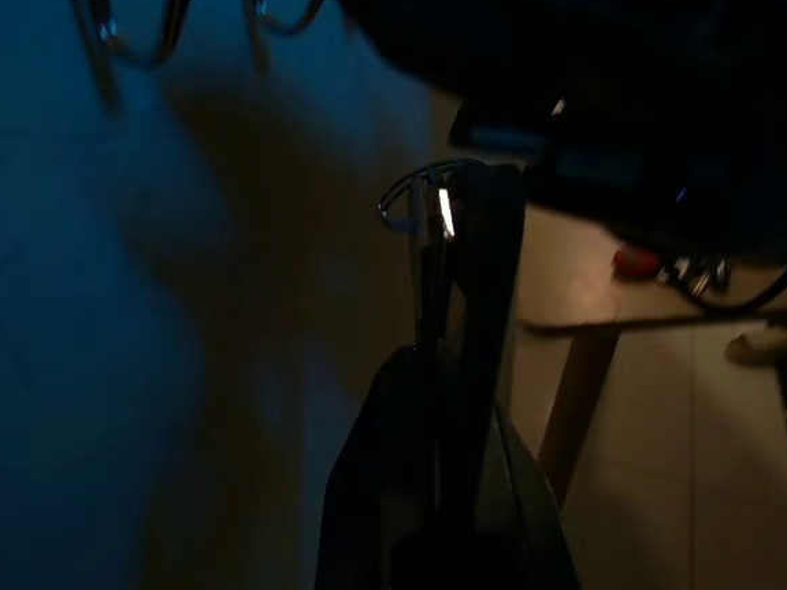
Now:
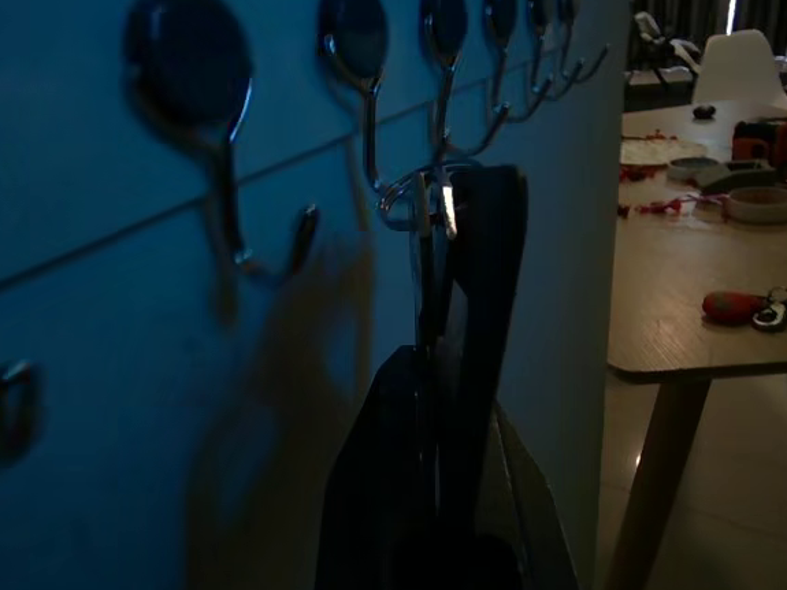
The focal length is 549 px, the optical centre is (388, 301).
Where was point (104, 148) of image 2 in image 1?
out of view
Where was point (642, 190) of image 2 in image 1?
hidden
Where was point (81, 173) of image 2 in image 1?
out of view
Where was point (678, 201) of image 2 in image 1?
hidden
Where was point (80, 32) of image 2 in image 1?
out of view
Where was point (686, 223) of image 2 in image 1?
hidden
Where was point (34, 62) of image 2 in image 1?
out of view
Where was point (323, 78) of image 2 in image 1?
out of view
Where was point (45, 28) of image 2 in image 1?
out of view
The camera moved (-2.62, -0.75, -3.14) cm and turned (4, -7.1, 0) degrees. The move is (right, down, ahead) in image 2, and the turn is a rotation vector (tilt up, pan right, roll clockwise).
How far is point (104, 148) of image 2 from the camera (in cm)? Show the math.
Match in image 1: out of view, so can't triangulate
Depth ≈ 7.0 cm
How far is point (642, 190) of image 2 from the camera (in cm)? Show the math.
Match in image 1: hidden, so can't triangulate
Depth ≈ 87.4 cm
